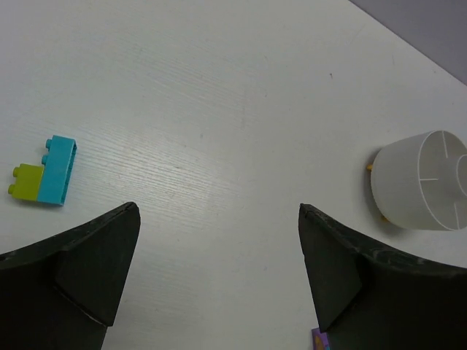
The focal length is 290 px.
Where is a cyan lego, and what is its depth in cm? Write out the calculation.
Position in the image: (62, 149)
Endpoints: (47, 203), (63, 137)
Size in the image = sqrt((63 - 47)^2 + (203 - 137)^2) = 68 px
Physical size ≈ 6.4 cm
Depth = focal length * physical size / size in the image = 290 * 6.4 / 68 = 27.3 cm
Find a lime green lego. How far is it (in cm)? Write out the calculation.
Position in the image: (28, 175)
Endpoints: (21, 198), (29, 164)
Size in the image = sqrt((29 - 21)^2 + (198 - 164)^2) = 35 px
Physical size ≈ 3.2 cm
Depth = focal length * physical size / size in the image = 290 * 3.2 / 35 = 26.5 cm
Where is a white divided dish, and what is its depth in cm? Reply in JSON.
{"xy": [419, 171], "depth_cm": 38.3}
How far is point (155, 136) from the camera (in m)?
0.340
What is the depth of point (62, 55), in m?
0.311
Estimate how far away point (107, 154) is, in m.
0.315
